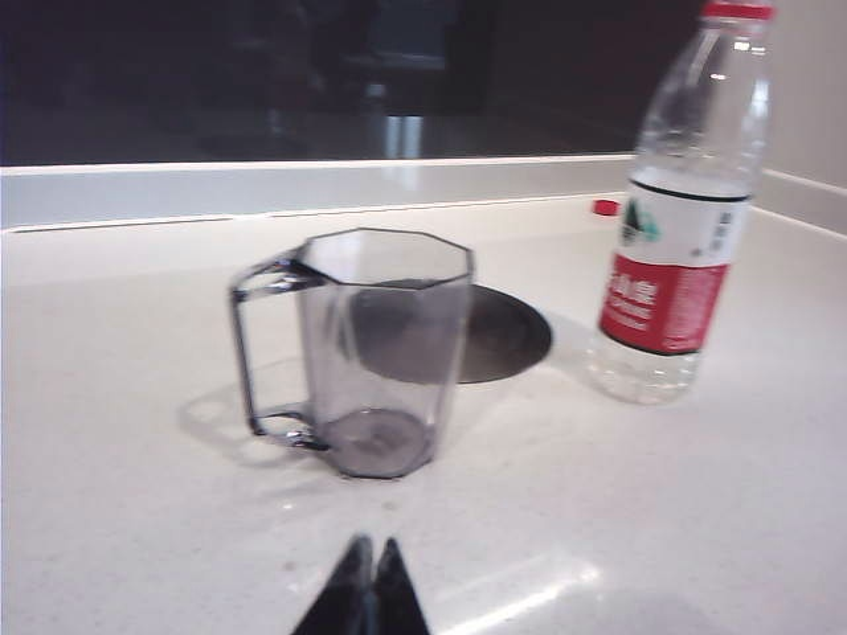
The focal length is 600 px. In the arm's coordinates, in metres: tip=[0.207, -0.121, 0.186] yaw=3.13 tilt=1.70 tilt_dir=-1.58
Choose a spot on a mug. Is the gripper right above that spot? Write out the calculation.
Mug: at (384, 294)
Spot straight below the gripper: below the picture
Offset right in the picture ≈ -0.012 m
Offset up in the picture ≈ 0.152 m
Picture right, in the arm's axes = (cos(yaw), sin(yaw)) = (cos(3.13), sin(3.13)) = (-1.000, 0.012)
Picture up, in the arm's axes = (-sin(yaw), cos(yaw)) = (-0.012, -1.000)
Move = offset right × picture right + offset up × picture up = -0.012 × (-1.000, 0.012) + 0.152 × (-0.012, -1.000) = (0.010, -0.152) m
New position = tip + move = (0.207, -0.121) + (0.010, -0.152) = (0.217, -0.273) m
Distance to move = √(0.010² + (-0.152)²) = 0.152 m
Lined up (within 0.02 m)? 0.152 ≥ 0.02, so no
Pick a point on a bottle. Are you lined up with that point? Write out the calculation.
Bottle: at (702, 144)
Spot straight below the gripper: below the picture
Offset right in the picture ≈ 0.138 m
Offset up in the picture ≈ 0.238 m
Picture right, in the arm's axes = (cos(yaw), sin(yaw)) = (cos(3.13), sin(3.13)) = (-1.000, 0.012)
Picture up, in the arm's axes = (-sin(yaw), cos(yaw)) = (-0.012, -1.000)
Move = offset right × picture right + offset up × picture up = 0.138 × (-1.000, 0.012) + 0.238 × (-0.012, -1.000) = (-0.141, -0.236) m
New position = tip + move = (0.207, -0.121) + (-0.141, -0.236) = (0.066, -0.357) m
Distance to move = √((-0.141)² + (-0.236)²) = 0.275 m
Lined up (within 0.02 m)? 0.275 ≥ 0.02, so no
